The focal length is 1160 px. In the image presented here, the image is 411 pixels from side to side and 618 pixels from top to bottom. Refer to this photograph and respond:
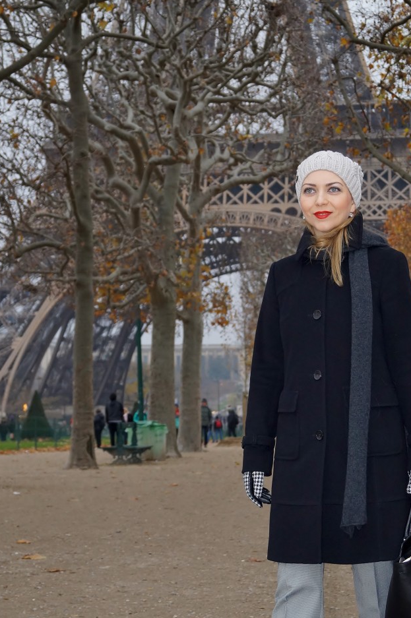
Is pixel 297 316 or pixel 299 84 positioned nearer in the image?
pixel 297 316

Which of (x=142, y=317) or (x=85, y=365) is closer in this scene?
(x=85, y=365)

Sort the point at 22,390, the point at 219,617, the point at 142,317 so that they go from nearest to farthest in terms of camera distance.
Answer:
1. the point at 219,617
2. the point at 142,317
3. the point at 22,390

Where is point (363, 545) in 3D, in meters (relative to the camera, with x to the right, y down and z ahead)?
(0.48, 0.73, 3.57)

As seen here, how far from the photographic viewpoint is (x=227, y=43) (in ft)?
68.9

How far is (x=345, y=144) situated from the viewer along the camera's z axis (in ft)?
143

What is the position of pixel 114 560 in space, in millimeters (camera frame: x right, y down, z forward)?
(-669, 1850, 8601)

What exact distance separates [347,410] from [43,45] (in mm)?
11746

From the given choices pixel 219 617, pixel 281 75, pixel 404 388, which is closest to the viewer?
pixel 404 388

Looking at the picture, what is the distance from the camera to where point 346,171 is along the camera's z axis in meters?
3.78

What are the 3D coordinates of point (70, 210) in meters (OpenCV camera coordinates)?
(-2.92, -2.14, 25.12)

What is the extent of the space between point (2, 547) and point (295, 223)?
121 ft

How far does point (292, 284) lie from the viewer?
150 inches

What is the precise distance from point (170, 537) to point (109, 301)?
15432 mm

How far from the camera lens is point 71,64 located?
18.4 meters

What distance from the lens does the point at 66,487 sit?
50.5 feet

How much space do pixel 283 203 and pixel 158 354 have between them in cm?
2398

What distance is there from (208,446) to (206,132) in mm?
17206

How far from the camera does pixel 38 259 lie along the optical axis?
30.9m

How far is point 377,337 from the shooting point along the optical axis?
370 centimetres

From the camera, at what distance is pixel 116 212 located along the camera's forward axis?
22.6m

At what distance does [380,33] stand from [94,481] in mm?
7582

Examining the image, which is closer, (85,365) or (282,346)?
(282,346)
